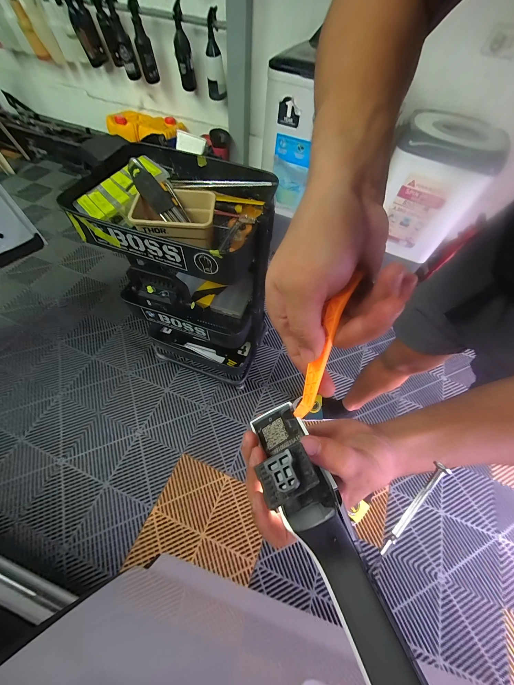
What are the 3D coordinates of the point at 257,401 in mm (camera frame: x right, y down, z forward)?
(1, 259, 1088)

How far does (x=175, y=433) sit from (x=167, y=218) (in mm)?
790

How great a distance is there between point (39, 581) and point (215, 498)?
0.483 m

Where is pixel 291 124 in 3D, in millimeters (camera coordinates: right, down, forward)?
(132, -825, 936)

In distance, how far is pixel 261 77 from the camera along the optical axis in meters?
1.148

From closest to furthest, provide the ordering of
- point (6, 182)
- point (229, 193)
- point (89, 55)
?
point (229, 193)
point (89, 55)
point (6, 182)

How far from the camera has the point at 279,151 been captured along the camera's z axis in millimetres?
1015

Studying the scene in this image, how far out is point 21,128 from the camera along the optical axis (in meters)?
1.682

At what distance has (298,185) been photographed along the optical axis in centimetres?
111.4

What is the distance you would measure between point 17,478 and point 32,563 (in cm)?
27.1

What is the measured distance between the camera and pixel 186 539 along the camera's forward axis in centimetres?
83.1

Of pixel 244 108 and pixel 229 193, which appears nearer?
pixel 229 193

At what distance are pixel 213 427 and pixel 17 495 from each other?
0.681 m

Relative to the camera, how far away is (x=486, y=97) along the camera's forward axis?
1056mm

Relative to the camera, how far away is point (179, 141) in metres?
1.328

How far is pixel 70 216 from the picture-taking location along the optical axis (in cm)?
49.8

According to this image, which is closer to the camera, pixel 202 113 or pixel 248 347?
pixel 248 347

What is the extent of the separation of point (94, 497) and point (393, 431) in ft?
3.388

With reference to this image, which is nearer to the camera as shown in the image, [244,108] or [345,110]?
[345,110]

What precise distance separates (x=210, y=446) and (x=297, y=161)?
48.34 inches

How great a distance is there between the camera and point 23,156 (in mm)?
1774

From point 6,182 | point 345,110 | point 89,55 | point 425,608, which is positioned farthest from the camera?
point 6,182

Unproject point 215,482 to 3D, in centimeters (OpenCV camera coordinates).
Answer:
(-15.4, 51.6, 91.5)
